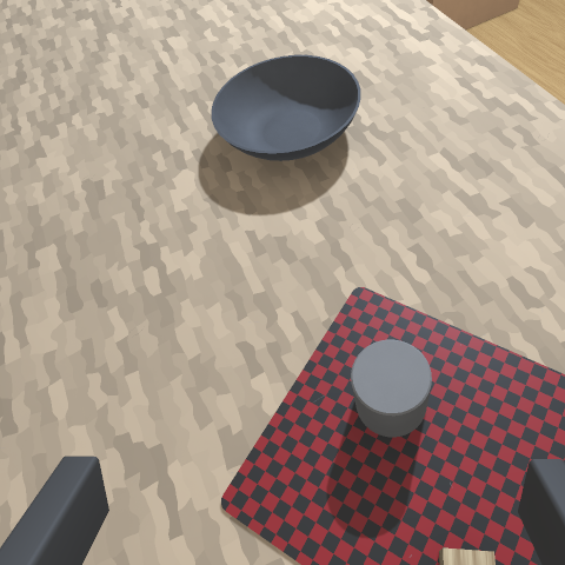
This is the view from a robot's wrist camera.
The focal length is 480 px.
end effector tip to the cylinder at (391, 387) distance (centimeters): 20.7
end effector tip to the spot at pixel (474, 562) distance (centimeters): 22.0
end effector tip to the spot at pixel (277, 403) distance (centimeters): 27.0
